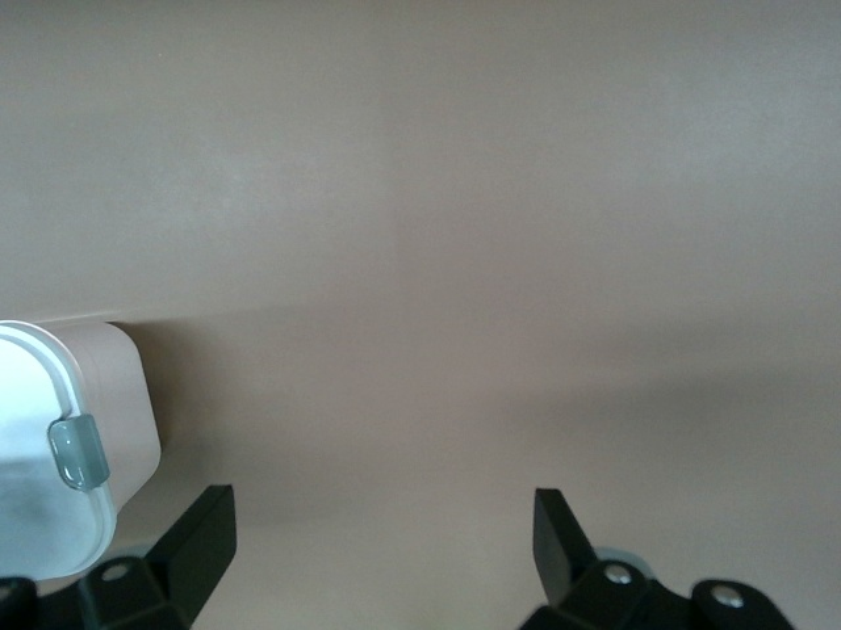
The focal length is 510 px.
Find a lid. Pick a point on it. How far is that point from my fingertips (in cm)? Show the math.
Where the fingertips would meet: at (390, 502), depth ≈ 16.4 cm
Lid: at (57, 508), depth ≈ 44.1 cm
Forward = object depth - fingertip depth = 44.1 - 16.4 = 27.7 cm
Right of the fingertips ≈ -31.0 cm
Down from the fingertips ≈ 10.8 cm
Total distance = √(forward² + right² + down²) = √(27.7² + (-31.0)² + 10.8²) = 43.0 cm
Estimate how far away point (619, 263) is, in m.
0.544
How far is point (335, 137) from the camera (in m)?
0.533
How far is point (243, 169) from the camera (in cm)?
54.1
